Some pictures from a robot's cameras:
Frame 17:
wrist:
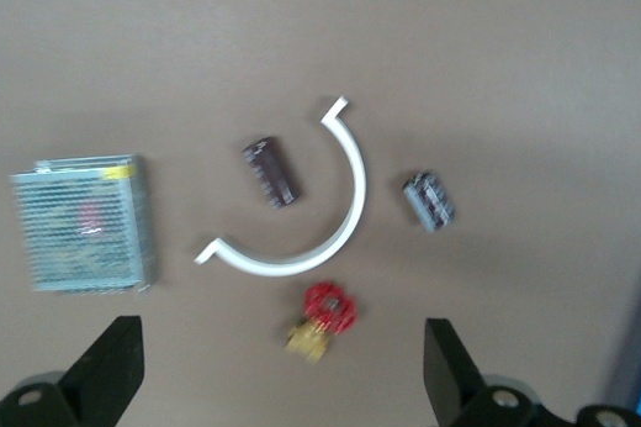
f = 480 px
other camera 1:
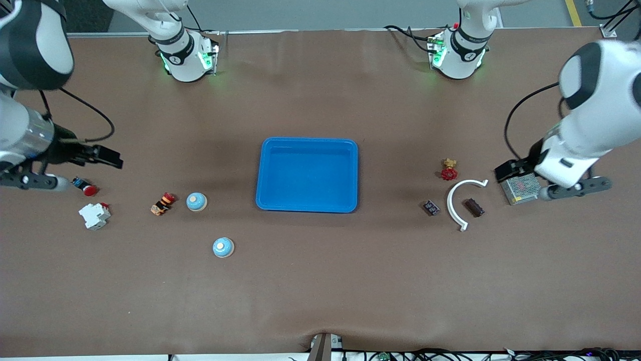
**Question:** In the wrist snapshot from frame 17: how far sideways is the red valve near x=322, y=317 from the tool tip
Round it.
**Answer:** right by 2 centimeters

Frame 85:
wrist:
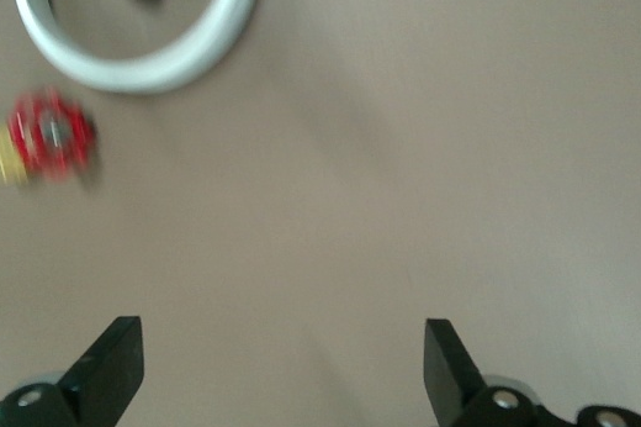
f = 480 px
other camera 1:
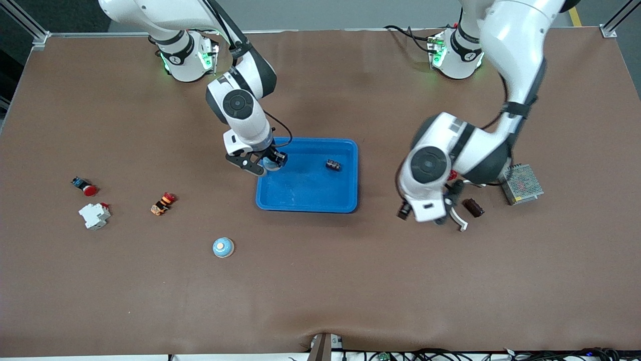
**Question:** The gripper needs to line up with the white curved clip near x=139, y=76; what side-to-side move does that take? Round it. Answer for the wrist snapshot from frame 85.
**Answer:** left by 9 centimeters

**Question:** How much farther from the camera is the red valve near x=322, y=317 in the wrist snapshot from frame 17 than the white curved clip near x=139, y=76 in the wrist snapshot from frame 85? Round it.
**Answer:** 14 centimeters

